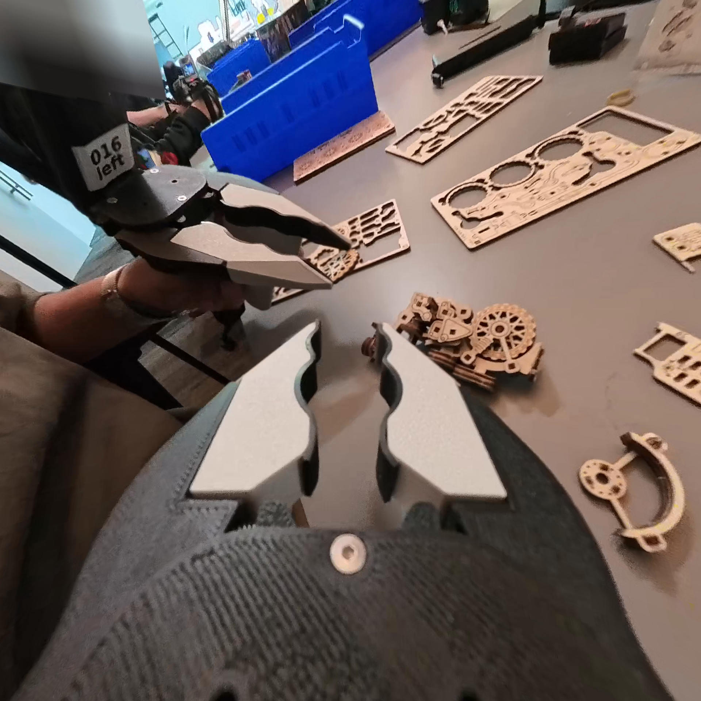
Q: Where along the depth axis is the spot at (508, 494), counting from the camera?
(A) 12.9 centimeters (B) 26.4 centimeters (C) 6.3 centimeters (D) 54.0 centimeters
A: (C) 6.3 centimeters
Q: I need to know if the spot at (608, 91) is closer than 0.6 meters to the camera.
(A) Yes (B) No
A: (A) Yes
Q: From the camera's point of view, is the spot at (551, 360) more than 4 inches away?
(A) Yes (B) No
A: (A) Yes
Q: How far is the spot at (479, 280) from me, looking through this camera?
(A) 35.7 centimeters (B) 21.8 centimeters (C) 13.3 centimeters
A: (B) 21.8 centimeters
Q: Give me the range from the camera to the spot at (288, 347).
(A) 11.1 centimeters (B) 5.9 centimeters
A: (A) 11.1 centimeters
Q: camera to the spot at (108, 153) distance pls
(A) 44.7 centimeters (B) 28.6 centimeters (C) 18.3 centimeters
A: (C) 18.3 centimeters
